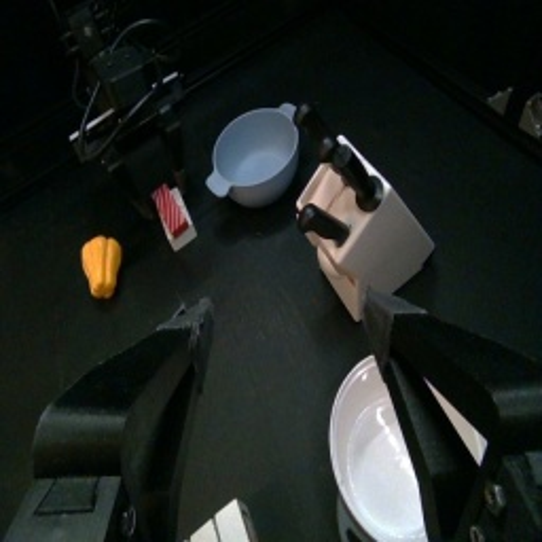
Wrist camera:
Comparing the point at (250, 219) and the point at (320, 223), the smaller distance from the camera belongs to the point at (320, 223).
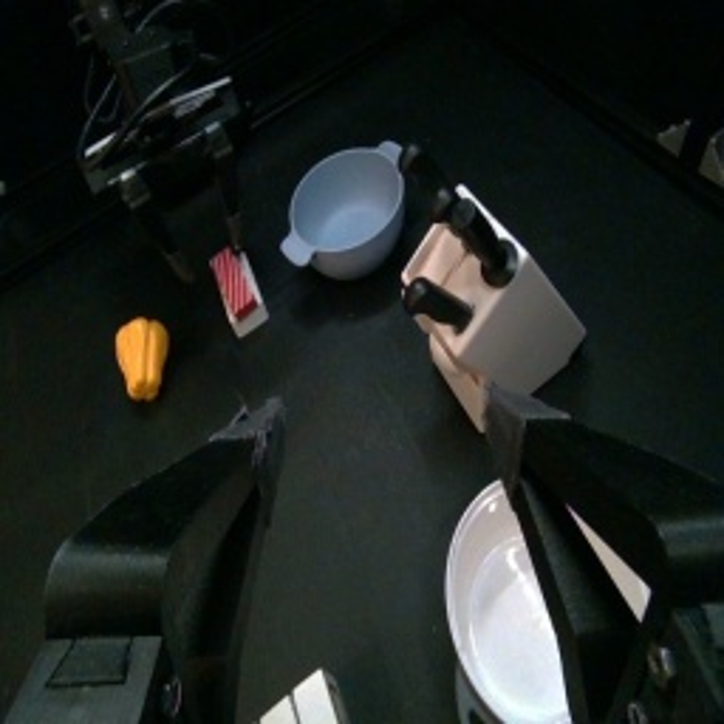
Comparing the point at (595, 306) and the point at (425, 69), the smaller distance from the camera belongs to the point at (595, 306).
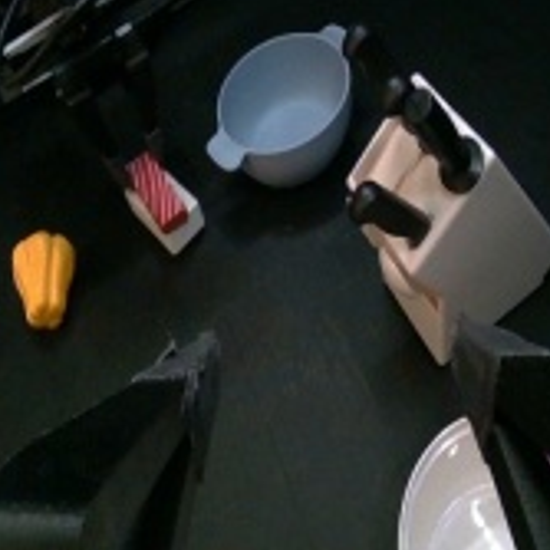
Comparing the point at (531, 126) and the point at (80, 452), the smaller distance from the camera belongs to the point at (80, 452).
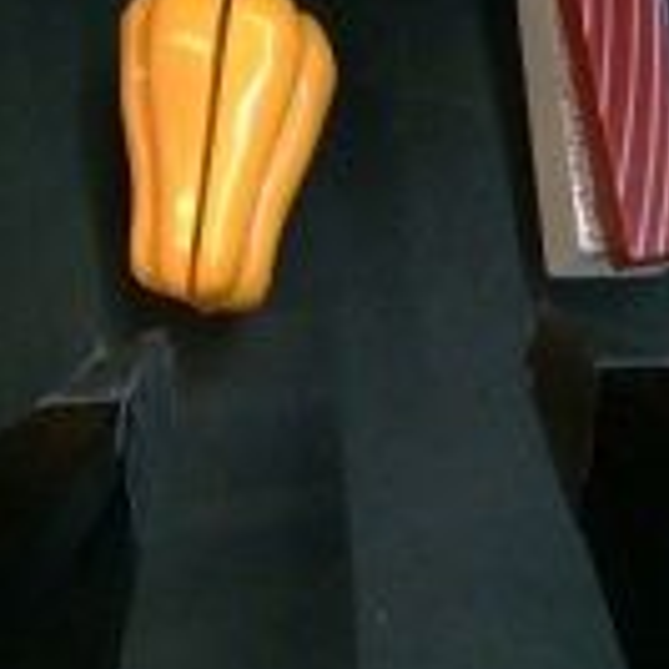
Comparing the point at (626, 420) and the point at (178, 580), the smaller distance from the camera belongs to the point at (626, 420).
